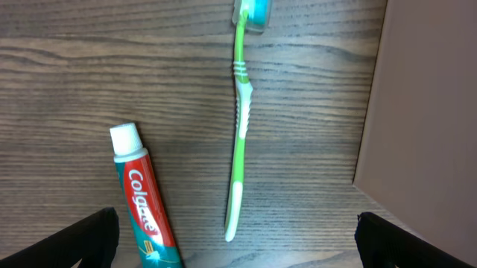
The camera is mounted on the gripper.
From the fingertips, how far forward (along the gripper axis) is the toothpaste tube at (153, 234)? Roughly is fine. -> 5 cm.
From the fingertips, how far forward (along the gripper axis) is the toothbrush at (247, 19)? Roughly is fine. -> 10 cm.
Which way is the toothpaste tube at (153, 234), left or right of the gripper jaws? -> Left.
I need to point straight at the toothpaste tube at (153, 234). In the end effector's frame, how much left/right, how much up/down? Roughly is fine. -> 6 cm to the left, then 7 cm down.
